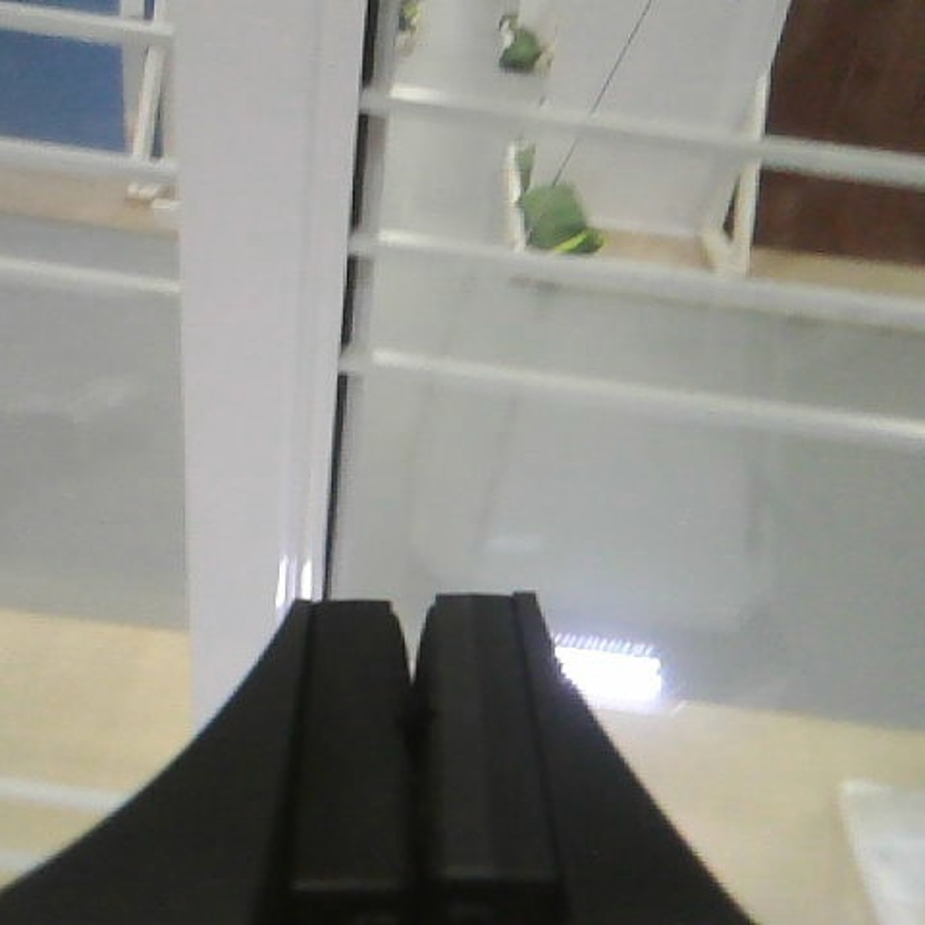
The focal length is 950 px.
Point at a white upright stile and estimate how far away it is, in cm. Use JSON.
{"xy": [261, 345], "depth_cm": 47.3}
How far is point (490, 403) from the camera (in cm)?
53.6
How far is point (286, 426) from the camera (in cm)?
49.6
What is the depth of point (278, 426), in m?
0.496
